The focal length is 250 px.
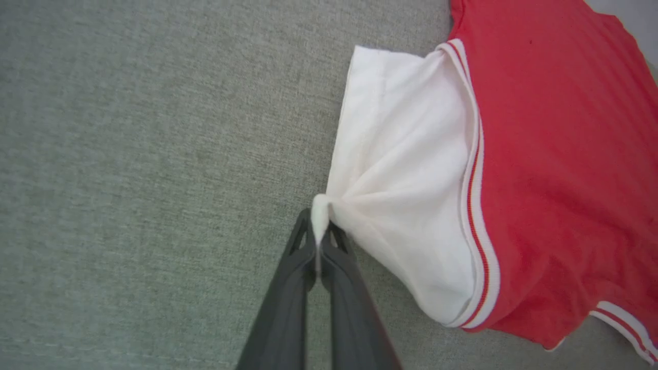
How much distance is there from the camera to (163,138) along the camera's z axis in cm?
10.5

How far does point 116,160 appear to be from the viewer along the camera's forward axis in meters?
0.100

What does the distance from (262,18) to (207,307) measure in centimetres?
13.6

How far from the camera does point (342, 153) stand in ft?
0.387

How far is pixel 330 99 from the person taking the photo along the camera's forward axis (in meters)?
0.127

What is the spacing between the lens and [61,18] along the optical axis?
0.334 feet

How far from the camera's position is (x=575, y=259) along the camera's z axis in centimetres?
14.6

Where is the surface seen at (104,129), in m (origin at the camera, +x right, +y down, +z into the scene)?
(-0.090, -0.020, 0.100)

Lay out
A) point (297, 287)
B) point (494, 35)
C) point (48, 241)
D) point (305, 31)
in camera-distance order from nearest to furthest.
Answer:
point (297, 287) → point (48, 241) → point (305, 31) → point (494, 35)

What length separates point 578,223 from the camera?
0.520 ft

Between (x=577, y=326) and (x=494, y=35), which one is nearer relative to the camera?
(x=577, y=326)

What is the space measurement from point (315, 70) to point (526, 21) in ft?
0.614

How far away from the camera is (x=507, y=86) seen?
6.53 inches

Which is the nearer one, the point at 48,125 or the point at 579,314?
the point at 48,125

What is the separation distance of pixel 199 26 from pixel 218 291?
0.392ft

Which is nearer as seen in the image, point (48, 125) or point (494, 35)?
point (48, 125)

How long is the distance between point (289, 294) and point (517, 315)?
148mm

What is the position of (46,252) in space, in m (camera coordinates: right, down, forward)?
(-0.107, 0.028, 0.091)

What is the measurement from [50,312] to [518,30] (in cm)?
31.3

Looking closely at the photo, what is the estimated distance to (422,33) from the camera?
15.4cm

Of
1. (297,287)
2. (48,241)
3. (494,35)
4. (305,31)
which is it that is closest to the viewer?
(297,287)

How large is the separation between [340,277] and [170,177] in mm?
81

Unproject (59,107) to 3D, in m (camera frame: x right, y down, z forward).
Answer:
(-0.108, -0.028, 0.097)
